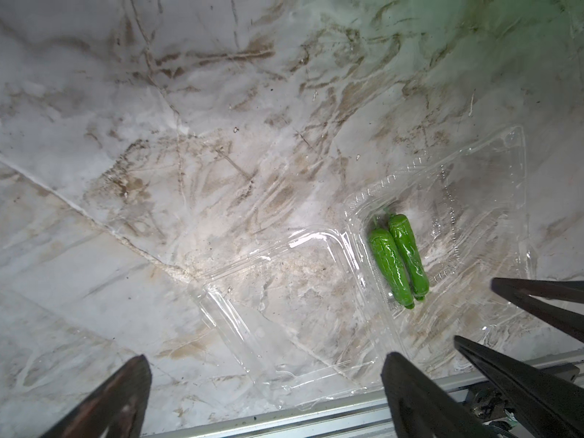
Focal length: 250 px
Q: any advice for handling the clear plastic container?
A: Grip it lightly by the rim, since the thin plastic can bend or crack.
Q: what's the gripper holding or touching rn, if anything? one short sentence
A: It doesn't appear to be holding or touching anything.
Q: Depth order question: does the spot at pixel x=324, y=100 come after the spot at pixel x=452, y=382 going away from the camera?
A: no
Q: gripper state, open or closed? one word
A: Open
Q: Measure the spot at pixel x=452, y=382 to the table @ x=73, y=152, straight line.
A: ~481 mm
